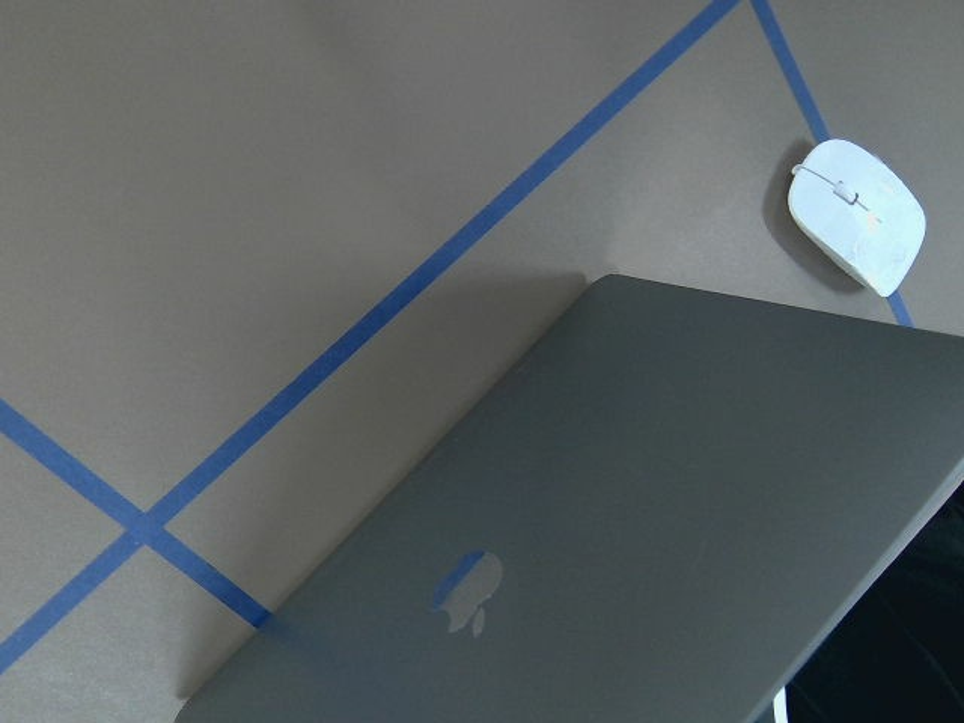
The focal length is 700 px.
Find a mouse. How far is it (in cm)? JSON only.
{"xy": [848, 202], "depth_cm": 39.8}
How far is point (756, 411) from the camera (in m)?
0.22
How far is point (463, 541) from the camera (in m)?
0.28
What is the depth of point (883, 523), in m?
0.17
